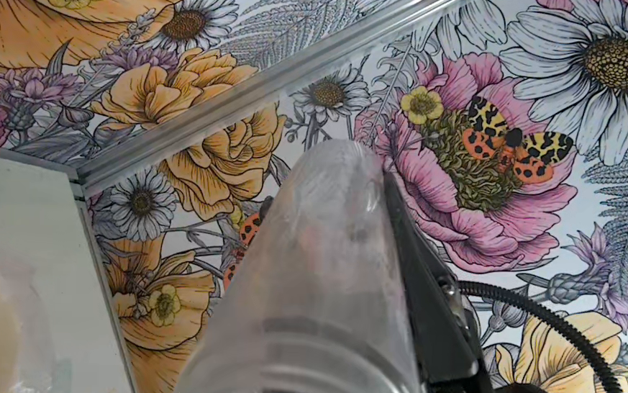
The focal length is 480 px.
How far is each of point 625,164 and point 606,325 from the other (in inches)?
8.58

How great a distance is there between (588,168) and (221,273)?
58.5cm

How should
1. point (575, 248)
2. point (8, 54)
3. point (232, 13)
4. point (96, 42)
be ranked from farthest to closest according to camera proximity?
point (575, 248) → point (232, 13) → point (96, 42) → point (8, 54)

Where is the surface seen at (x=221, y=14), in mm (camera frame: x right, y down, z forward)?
(-118, -218, 612)

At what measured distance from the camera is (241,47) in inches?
27.56

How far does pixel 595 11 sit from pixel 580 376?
0.506 m

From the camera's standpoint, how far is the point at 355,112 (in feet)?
2.574

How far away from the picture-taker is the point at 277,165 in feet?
2.630

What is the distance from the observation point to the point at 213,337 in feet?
0.328

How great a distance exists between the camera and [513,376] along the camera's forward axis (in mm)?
702

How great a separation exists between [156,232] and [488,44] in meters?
0.617

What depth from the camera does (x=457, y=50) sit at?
2.506 ft

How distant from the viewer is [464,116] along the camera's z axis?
29.59 inches

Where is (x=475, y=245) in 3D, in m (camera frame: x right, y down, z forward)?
(0.242, 0.067, 0.730)

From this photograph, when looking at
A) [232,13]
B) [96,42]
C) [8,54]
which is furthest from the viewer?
[232,13]

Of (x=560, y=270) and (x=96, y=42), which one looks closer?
(x=96, y=42)

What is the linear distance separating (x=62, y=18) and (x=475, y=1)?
1.955 feet

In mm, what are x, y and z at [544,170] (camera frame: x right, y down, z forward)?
(345, -38, 721)

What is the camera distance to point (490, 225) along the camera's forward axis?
728 mm

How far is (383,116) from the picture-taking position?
77.5cm

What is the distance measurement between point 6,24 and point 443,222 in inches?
23.77

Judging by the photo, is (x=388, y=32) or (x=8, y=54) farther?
(x=388, y=32)

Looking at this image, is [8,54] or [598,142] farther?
[598,142]
